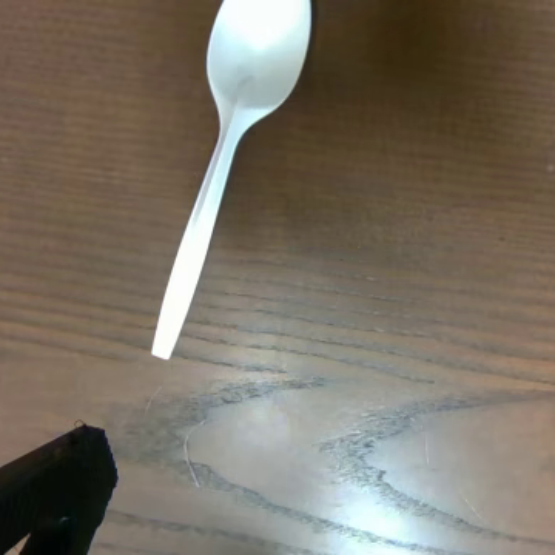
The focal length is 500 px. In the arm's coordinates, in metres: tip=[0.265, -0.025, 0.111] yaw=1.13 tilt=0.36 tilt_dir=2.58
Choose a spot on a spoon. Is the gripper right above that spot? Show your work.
Spoon: pixel (259, 40)
Where the gripper would land: (324, 326)
Gap right in the picture ≈ -0.026 m
Gap up in the picture ≈ 0.117 m
Picture right, in the arm's axes = (cos(yaw), sin(yaw)) = (cos(1.13), sin(1.13)) = (0.427, 0.904)
Picture up, in the arm's axes = (-sin(yaw), cos(yaw)) = (-0.904, 0.427)
Move = gap right × picture right + gap up × picture up = -0.026 × (0.427, 0.904) + 0.117 × (-0.904, 0.427) = (-0.117, 0.026) m
Goal = tip + move = (0.265, -0.025) + (-0.117, 0.026) = (0.148, 0.001) m
Distance to move = √((-0.117)² + 0.026²) = 0.120 m
Lined up (within 0.02 m)? 0.120 ≥ 0.02, so no
